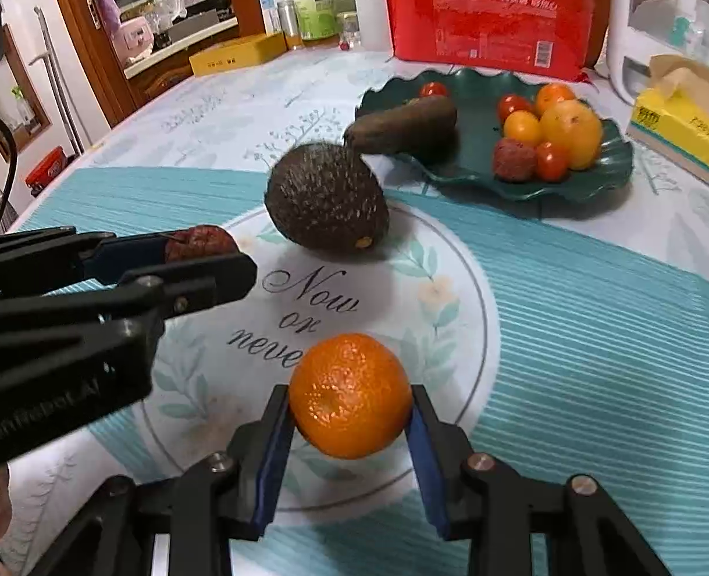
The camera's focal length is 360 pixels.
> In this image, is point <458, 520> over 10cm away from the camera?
No
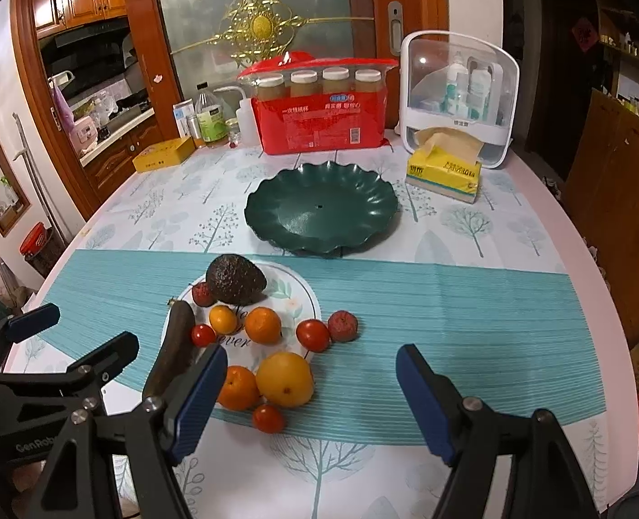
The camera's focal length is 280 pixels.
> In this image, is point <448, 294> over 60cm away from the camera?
No
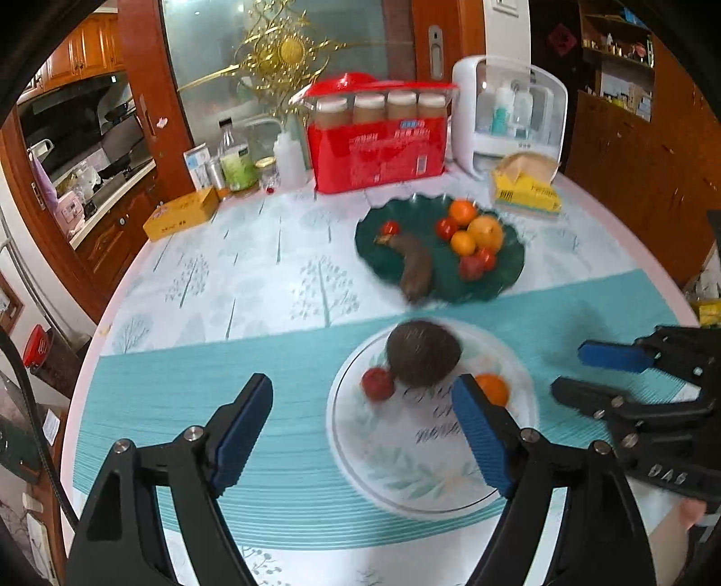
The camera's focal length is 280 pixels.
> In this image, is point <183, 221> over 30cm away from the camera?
Yes
